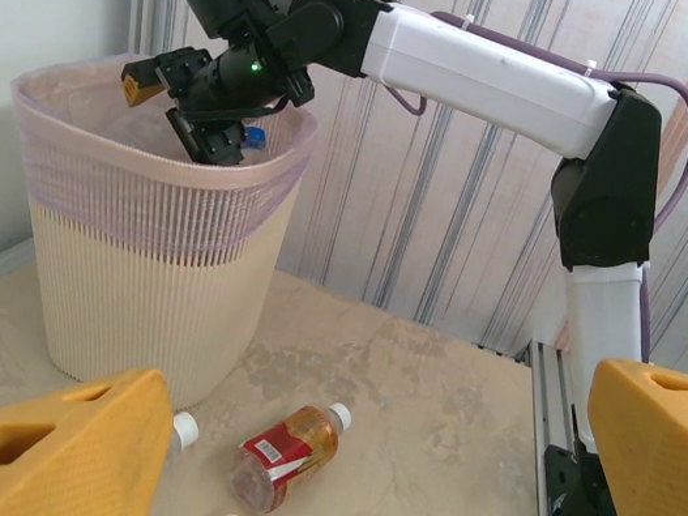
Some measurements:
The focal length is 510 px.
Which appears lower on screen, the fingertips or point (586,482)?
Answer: point (586,482)
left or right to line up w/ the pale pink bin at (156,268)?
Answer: left
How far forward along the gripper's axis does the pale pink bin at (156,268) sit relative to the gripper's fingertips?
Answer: 30cm
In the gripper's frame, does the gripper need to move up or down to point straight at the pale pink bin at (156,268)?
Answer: down
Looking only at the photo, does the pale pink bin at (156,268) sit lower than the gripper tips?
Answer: no
